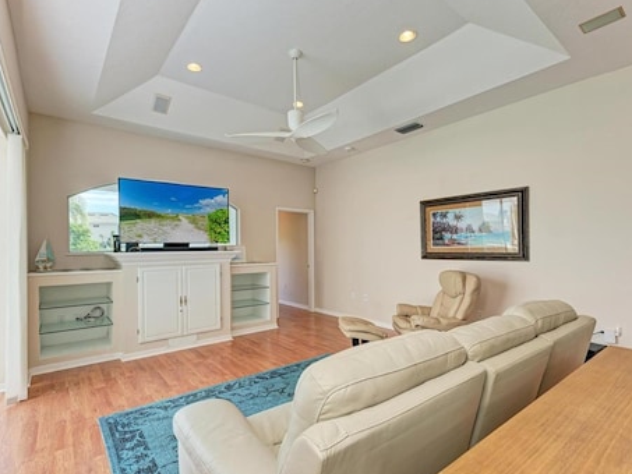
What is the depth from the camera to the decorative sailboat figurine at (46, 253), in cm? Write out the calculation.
Opposite edges: (45, 238), (44, 271)
Actual size parallel to the image plane ≈ 36.2 cm
Apparent size = √((45 - 44)² + (271 - 238)²) = 33 px
Focal length ≈ 330 px
Distance = focal length × actual size / apparent size = 330 × 36.2 / 33 = 362.0 cm
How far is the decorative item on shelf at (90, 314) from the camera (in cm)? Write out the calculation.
Opposite edges: (77, 320), (100, 305)
Actual size parallel to the image plane ≈ 33.1 cm
Apparent size = √((100 - 77)² + (320 - 305)²) = 27 px
Distance = focal length × actual size / apparent size = 330 × 33.1 / 27 = 404.6 cm
